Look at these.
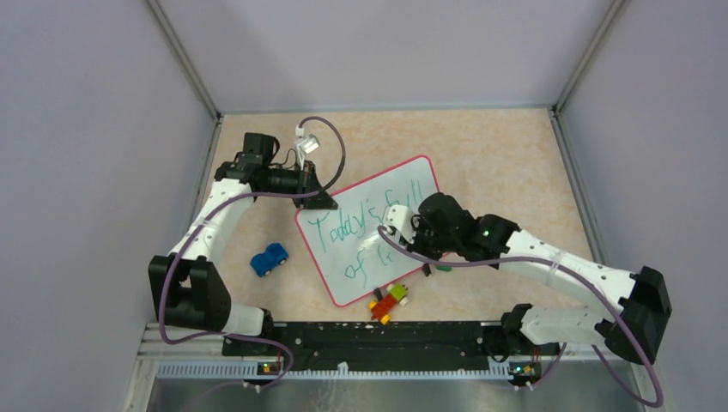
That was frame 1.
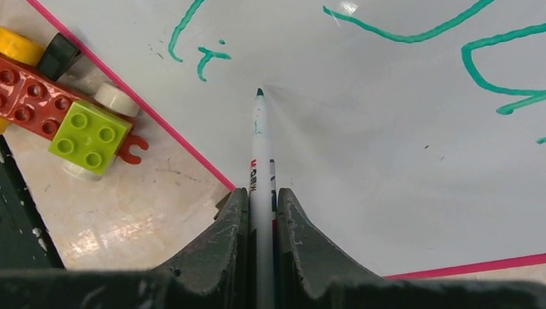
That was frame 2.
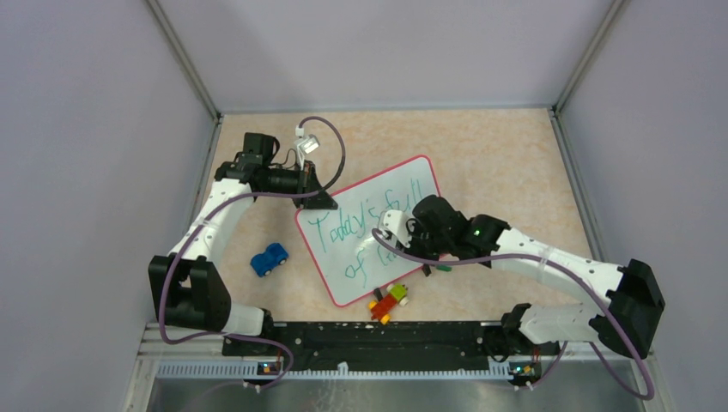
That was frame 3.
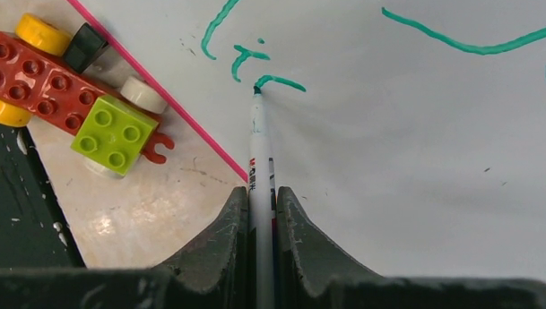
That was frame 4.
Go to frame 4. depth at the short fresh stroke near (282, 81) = 172mm
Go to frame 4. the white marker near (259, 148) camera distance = 155mm
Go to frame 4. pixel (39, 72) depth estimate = 208mm
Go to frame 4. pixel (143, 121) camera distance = 205mm
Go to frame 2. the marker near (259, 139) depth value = 156mm
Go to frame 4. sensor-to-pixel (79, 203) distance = 257mm
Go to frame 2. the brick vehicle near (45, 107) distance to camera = 226mm
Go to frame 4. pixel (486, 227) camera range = 170mm
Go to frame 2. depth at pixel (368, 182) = 201mm
